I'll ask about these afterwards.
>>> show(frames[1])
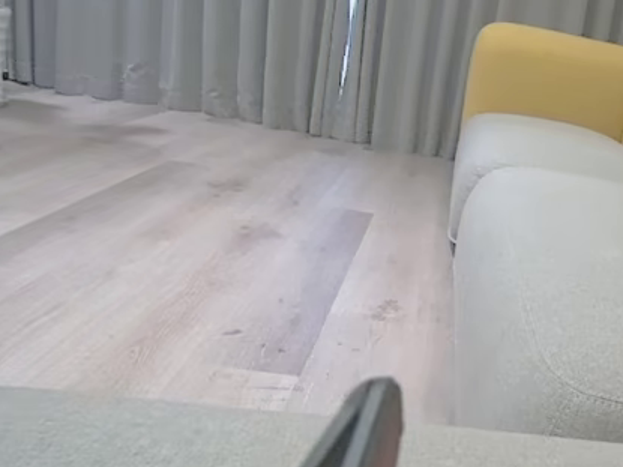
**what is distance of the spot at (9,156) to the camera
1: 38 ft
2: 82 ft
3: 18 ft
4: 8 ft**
4

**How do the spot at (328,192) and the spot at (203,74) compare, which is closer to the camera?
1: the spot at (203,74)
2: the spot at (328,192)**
2

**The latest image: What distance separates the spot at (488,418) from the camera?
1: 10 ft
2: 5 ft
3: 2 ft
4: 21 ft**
3

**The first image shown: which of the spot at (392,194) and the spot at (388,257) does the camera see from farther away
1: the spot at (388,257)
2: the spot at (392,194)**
2

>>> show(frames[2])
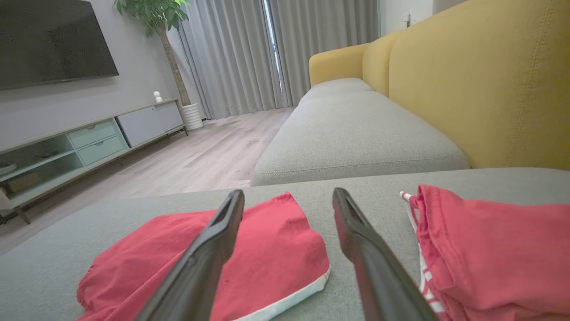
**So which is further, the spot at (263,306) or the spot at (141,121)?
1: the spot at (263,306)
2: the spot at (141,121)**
2

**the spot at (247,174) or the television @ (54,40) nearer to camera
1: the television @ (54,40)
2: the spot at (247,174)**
2

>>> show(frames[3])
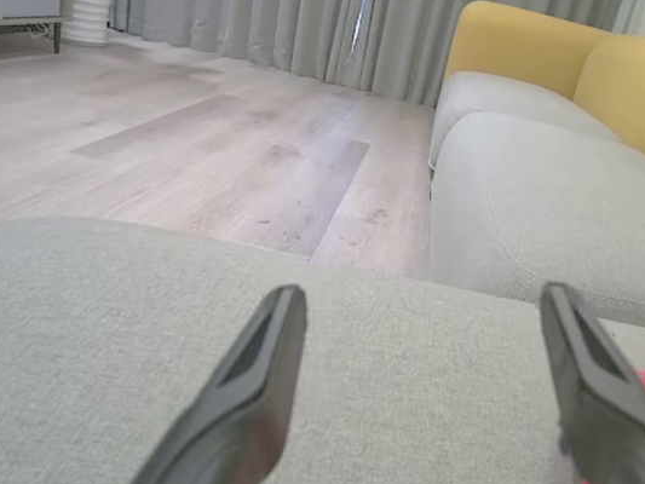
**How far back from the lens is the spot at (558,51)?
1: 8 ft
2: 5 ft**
1

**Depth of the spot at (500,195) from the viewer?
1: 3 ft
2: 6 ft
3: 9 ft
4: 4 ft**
1

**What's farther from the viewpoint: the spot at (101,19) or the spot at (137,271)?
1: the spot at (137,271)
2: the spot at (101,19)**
2

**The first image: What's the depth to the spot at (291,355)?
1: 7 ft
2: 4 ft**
2

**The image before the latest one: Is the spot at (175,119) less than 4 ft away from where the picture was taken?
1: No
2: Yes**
1

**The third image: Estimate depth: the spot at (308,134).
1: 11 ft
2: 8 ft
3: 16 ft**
2

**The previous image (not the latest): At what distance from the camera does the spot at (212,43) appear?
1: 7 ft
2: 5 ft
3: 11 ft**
3

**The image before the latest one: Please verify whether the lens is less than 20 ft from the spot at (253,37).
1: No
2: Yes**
2

